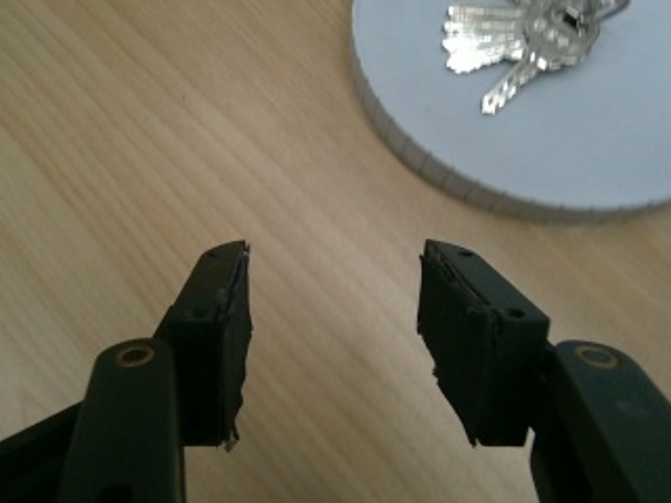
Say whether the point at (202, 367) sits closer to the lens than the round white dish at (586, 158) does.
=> Yes.
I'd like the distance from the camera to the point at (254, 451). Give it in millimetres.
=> Around 157 millimetres.
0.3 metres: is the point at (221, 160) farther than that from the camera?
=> No.
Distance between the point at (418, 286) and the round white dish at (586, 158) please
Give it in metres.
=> Around 0.078 metres, point to point.
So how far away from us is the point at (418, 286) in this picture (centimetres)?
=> Looks like 17.4 centimetres.
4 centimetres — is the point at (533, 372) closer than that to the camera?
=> No.
